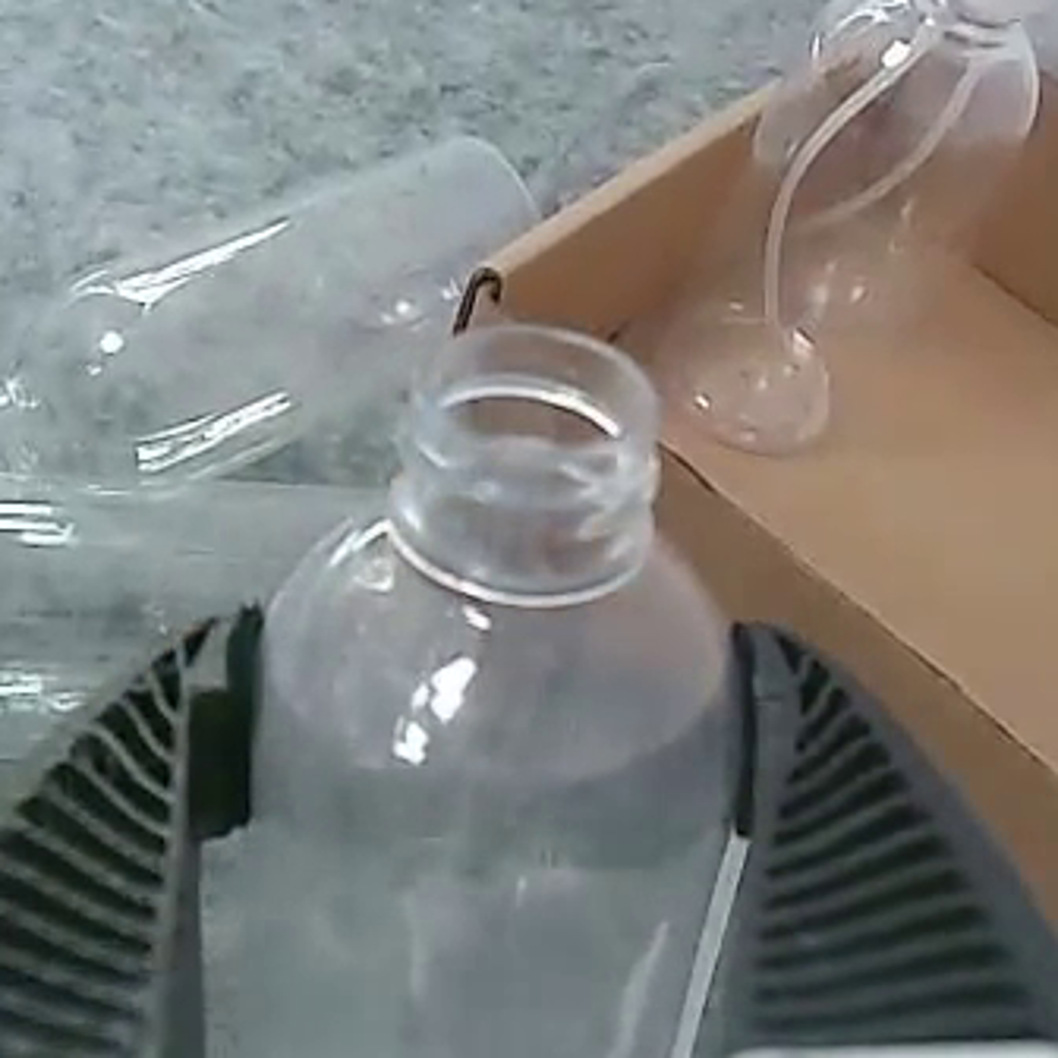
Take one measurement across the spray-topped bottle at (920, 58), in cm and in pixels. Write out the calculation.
True size ~ 3.9 cm
Opposite edges: (836, 3), (1028, 129)
Size in the image = sqrt((1028 - 836)**2 + (129 - 3)**2) = 230 px
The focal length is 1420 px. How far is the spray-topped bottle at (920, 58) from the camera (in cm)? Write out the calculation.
Distance = focal length * true size / size in the image = 1420 * 3.9 / 230 = 24.1 cm
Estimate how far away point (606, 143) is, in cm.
35.2
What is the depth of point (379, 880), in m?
0.112
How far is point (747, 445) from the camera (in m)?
0.295
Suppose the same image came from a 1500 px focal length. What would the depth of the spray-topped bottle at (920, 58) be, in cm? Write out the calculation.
Distance = focal length * true size / size in the image = 1500 * 3.9 / 230 = 25.4 cm
